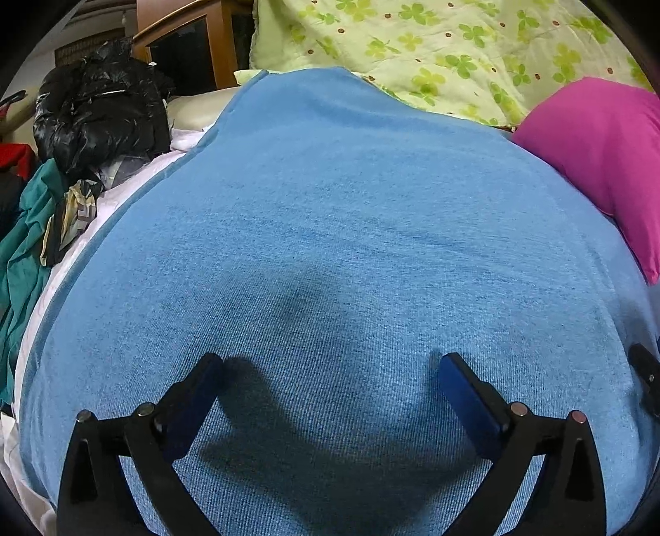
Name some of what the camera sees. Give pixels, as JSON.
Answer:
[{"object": "crumpled black plastic bag", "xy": [99, 111]}]

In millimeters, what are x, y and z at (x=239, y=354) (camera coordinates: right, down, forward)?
(-44, 35, 114)

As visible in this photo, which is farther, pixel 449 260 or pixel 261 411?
pixel 449 260

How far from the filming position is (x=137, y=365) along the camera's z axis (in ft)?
0.356

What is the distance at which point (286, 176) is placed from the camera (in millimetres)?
224

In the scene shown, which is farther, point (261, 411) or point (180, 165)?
point (180, 165)

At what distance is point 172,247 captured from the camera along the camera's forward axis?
0.169 metres

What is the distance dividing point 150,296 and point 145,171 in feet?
1.117

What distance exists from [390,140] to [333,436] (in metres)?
0.318

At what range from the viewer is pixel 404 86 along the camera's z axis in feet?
1.651

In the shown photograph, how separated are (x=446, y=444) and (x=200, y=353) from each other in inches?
4.89

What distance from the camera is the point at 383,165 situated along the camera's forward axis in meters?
0.230

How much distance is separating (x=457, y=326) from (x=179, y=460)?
0.501ft

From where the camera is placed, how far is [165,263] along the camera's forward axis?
0.159 metres

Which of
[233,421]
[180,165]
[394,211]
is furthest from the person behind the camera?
[180,165]

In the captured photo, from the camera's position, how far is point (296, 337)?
12.0cm

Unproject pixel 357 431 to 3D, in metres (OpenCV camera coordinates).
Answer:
(0.011, 0.061, 0.090)

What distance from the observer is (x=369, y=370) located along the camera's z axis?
108mm
